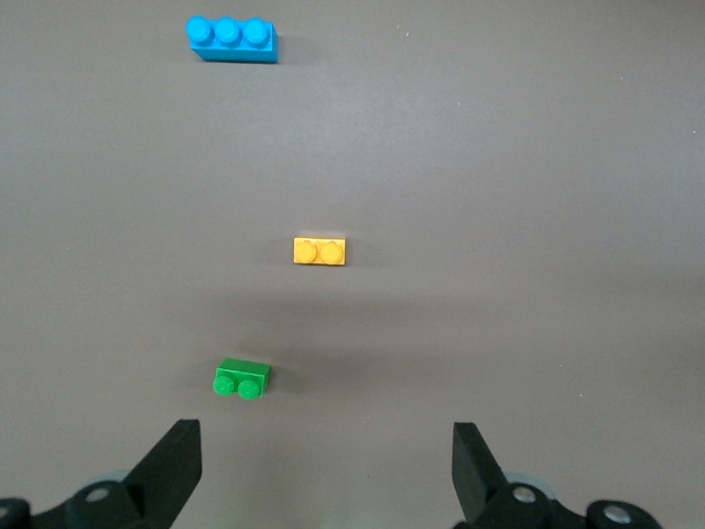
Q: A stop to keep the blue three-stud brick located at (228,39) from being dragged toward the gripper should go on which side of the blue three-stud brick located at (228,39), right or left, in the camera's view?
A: right
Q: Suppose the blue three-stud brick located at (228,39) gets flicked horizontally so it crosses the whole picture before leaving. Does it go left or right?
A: right
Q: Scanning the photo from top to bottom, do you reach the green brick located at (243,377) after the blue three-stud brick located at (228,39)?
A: yes
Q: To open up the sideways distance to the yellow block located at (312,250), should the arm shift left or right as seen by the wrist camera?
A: right
